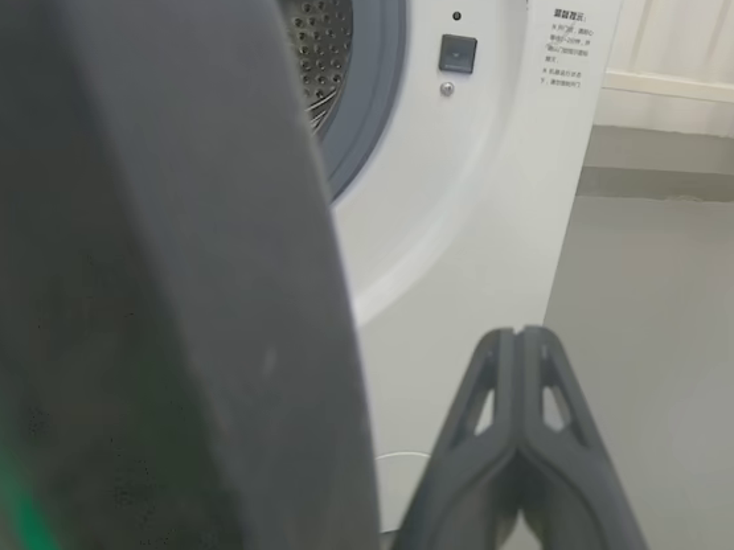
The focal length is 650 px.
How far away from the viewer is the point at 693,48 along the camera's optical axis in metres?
1.260

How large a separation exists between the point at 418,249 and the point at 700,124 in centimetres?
132.9

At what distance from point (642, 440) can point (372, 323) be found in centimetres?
43.6

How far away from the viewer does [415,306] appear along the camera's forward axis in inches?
18.17

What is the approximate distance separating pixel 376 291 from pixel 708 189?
1137 mm

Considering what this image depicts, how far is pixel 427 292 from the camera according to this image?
457 millimetres

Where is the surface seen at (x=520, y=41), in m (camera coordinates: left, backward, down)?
(-0.087, -0.364, -0.136)

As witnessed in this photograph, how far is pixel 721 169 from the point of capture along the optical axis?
130.5 centimetres

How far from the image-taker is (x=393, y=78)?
1.263 feet

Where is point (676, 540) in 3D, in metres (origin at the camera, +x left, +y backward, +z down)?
(-0.303, -0.613, 0.269)

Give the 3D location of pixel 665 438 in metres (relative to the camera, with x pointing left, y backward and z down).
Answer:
(-0.348, -0.726, 0.198)

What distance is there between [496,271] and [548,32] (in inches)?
6.69

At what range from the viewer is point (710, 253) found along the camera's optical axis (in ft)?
3.626

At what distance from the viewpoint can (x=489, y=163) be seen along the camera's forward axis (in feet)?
1.337

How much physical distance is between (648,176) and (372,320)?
3.412 feet

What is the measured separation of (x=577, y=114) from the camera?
389mm

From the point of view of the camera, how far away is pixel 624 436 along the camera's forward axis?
0.725m
